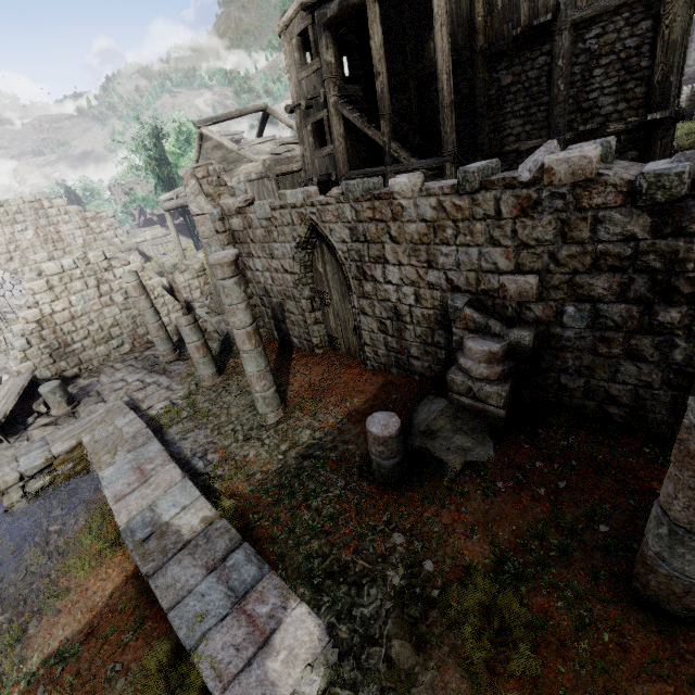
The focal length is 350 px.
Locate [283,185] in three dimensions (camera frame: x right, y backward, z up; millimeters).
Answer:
(-3491, -19094, 8920)

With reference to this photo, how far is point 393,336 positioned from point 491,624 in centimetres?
527

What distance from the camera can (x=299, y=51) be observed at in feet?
43.8

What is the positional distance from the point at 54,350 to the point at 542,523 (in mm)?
15732

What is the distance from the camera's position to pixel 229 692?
149 inches

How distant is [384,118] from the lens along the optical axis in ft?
39.5

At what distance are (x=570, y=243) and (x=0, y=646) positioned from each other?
9976 mm

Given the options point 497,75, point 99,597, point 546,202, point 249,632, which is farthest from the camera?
point 497,75

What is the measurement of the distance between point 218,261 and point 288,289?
11.6 feet

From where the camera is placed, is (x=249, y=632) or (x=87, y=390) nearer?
(x=249, y=632)

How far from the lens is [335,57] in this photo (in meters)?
12.7

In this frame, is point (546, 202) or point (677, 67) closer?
point (546, 202)

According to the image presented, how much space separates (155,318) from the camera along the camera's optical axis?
1222 centimetres

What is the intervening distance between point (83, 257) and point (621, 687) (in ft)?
55.1

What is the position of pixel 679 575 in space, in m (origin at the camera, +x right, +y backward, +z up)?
(2.88, -3.02, -1.97)

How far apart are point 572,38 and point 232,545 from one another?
14944 millimetres

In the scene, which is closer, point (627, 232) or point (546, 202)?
point (627, 232)

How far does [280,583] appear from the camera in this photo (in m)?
4.69

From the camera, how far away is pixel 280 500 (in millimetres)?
5977

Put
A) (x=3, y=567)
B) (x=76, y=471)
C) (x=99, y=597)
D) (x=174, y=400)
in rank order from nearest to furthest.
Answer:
1. (x=99, y=597)
2. (x=3, y=567)
3. (x=76, y=471)
4. (x=174, y=400)

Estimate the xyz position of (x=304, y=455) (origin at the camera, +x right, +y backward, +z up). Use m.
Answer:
(-0.84, -6.81, -2.12)

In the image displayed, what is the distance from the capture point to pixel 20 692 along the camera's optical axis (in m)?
4.48

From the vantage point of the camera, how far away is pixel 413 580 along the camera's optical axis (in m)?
4.36
